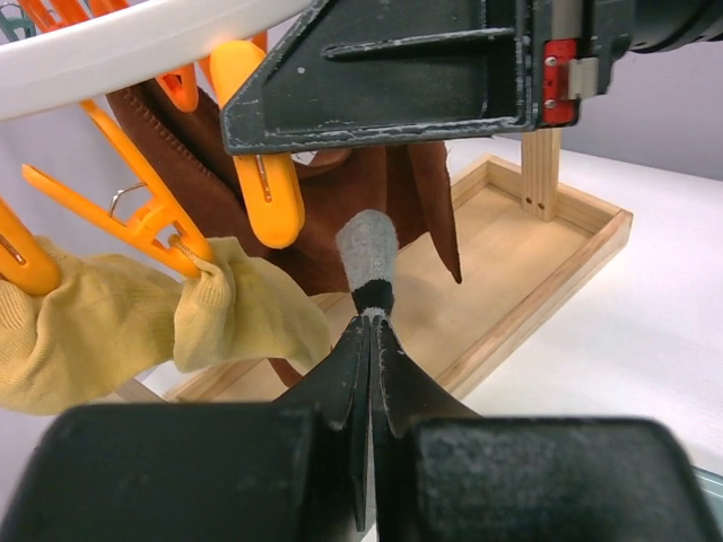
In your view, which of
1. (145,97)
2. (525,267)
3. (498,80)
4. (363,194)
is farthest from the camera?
(525,267)

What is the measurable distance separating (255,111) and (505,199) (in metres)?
0.582

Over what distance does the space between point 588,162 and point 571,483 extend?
2.444ft

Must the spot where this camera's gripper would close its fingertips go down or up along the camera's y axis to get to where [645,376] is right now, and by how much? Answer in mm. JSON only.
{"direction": "down", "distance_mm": 91}

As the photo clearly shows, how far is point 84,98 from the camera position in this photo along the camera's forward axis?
0.121 metres

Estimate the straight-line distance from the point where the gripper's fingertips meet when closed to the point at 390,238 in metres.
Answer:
0.038

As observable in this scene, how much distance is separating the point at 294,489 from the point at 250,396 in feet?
1.846

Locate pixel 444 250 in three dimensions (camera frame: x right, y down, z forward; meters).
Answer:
(0.086, -0.019, 0.452)

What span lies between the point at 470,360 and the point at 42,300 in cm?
38.3

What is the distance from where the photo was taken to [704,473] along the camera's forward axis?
328mm

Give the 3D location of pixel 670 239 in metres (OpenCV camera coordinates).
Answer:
(0.383, -0.035, 0.540)

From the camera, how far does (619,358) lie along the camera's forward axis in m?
0.467

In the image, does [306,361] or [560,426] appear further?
[306,361]

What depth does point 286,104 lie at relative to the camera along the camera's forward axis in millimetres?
124

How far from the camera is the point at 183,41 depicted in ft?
0.396

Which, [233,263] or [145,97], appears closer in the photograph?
[233,263]

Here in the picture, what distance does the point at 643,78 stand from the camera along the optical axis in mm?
624

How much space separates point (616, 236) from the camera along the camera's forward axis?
514 mm

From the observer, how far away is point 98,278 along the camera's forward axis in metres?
0.184

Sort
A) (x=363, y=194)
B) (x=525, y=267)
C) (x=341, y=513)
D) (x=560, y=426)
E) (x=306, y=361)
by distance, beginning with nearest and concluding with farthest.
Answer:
(x=560, y=426) < (x=341, y=513) < (x=306, y=361) < (x=363, y=194) < (x=525, y=267)

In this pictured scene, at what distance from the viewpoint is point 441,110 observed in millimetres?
126

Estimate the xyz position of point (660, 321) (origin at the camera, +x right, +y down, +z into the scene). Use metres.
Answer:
(0.330, 0.058, 0.480)

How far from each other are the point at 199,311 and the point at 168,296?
51mm

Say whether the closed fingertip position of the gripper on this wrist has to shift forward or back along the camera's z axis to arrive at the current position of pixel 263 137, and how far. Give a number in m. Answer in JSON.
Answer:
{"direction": "back", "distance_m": 0.024}

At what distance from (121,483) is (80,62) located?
11.9 centimetres

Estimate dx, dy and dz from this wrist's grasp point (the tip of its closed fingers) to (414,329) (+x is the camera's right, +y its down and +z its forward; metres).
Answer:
(0.067, 0.056, 0.407)
